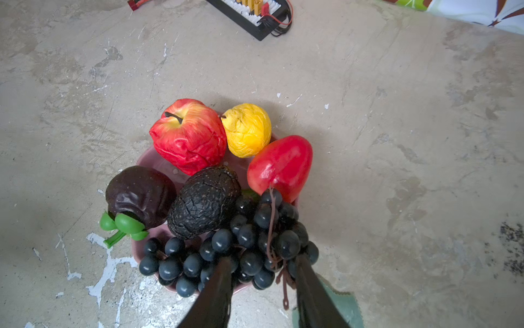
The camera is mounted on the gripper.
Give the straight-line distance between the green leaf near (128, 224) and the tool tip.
~13.2 cm

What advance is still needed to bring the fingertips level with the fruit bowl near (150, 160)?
~14.1 cm

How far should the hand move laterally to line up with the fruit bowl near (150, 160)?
Left 13.9 cm

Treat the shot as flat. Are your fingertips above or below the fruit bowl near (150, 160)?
Below

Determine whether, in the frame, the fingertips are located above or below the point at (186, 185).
Below

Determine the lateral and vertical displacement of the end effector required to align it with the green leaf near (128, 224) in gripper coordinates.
Left 11.6 cm; down 2.7 cm

